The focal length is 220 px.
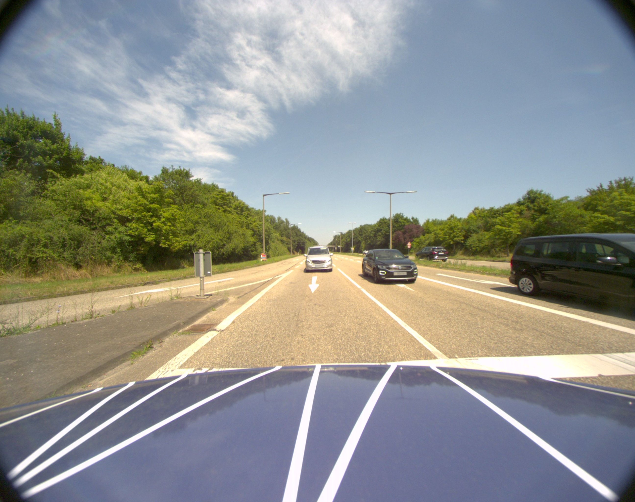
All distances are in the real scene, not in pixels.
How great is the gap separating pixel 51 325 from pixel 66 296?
4.49 metres

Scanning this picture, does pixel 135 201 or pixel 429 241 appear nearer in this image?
pixel 135 201

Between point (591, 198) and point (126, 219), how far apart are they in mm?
49943

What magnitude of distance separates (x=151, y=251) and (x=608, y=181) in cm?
4909

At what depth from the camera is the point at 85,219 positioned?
15964 mm

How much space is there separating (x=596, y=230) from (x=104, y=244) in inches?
1613

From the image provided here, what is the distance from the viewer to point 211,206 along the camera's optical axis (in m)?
26.1

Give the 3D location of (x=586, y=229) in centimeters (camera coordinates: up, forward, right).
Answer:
(231, 2122, 2547)

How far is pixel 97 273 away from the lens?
15.0 m

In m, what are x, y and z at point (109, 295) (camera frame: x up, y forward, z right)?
(-1.71, 9.06, -8.50)

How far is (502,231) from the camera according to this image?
29.0 meters

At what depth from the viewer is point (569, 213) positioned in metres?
25.3

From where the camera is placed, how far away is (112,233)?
54.1 ft

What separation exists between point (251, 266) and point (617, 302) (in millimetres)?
21405

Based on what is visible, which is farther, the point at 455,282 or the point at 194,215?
the point at 194,215

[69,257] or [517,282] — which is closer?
[517,282]

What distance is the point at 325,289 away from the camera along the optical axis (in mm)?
9495

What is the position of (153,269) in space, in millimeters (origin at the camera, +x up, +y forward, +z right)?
(-1355, 18373, -13580)

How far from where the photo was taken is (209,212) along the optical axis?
24.3 meters

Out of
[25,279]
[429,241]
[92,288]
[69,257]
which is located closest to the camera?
[92,288]

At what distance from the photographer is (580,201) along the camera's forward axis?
30.7 m

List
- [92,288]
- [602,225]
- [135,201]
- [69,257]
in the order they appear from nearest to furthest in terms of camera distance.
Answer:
[92,288]
[69,257]
[135,201]
[602,225]

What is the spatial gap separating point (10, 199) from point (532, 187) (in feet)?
190
